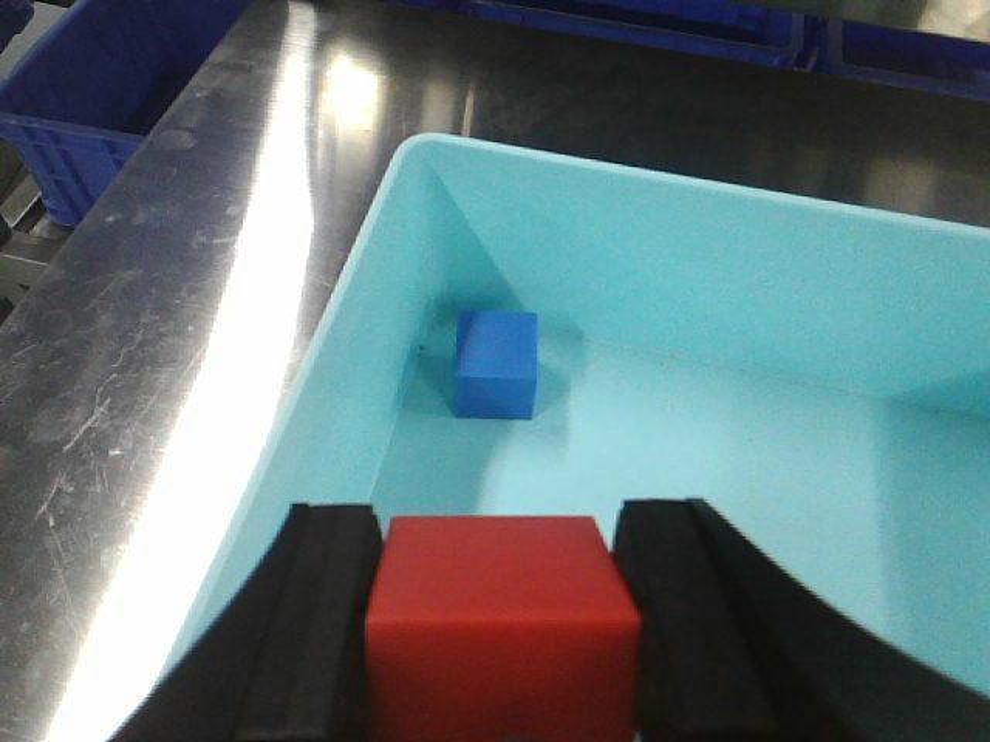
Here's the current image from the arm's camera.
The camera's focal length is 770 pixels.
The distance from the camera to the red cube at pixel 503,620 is 9.1 centimetres.
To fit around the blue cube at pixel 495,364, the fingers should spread 3.6 centimetres.
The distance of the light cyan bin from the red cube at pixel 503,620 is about 26.0 centimetres.
